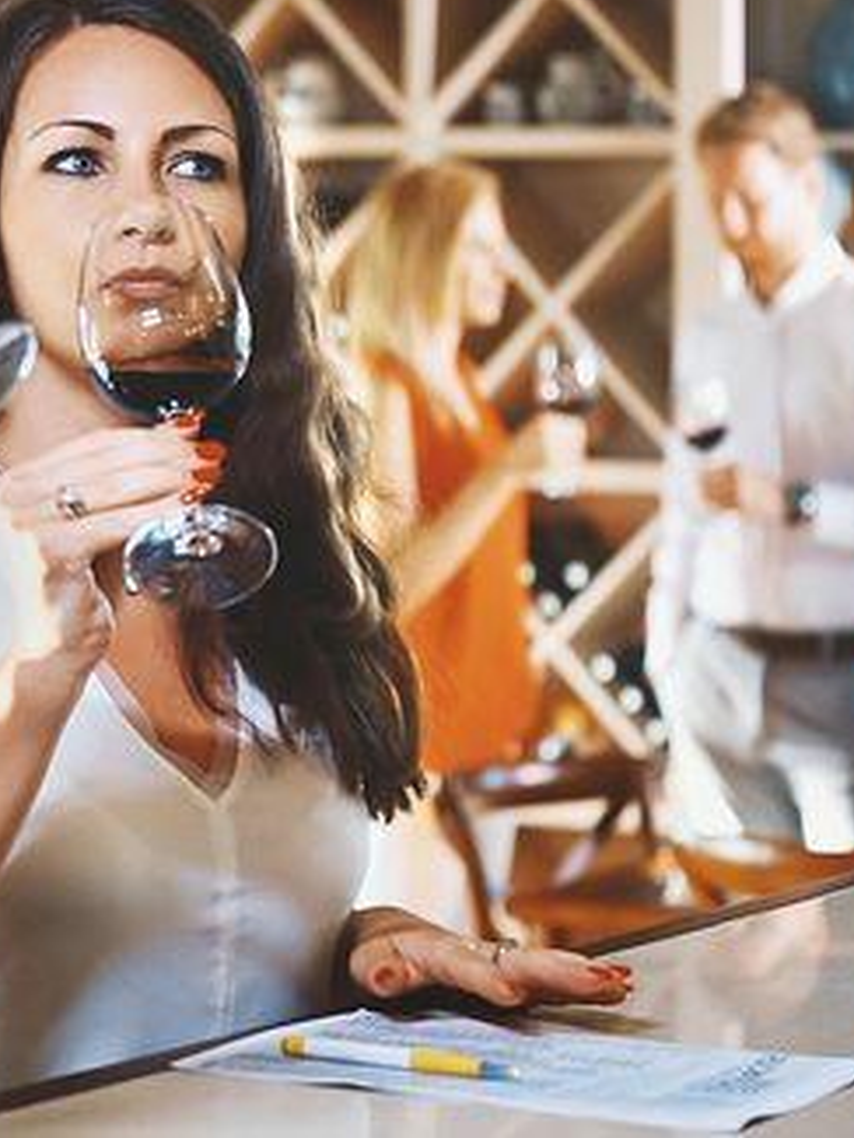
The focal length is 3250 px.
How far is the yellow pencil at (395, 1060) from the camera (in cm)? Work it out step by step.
Opposite edges: (279, 1042), (511, 1070)
True size across the view ≈ 11.4 cm
Size in pixels = √((511 - 279)² + (1070 - 1042)²) = 234 px
Depth = focal length × true size / size in pixels = 3250 × 11.4 / 234 = 158.3 cm
